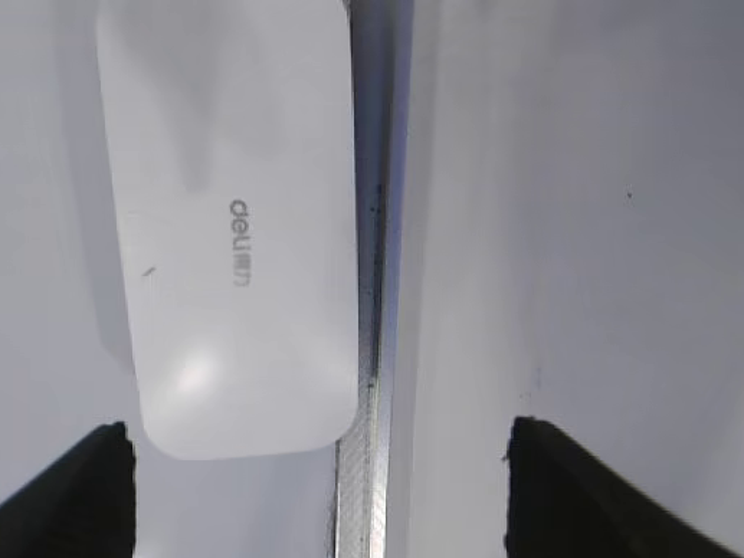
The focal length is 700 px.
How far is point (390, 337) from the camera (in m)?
0.23
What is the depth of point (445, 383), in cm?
24.1
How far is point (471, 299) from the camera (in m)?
0.23
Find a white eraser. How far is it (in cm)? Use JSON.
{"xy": [229, 92], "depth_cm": 16.5}
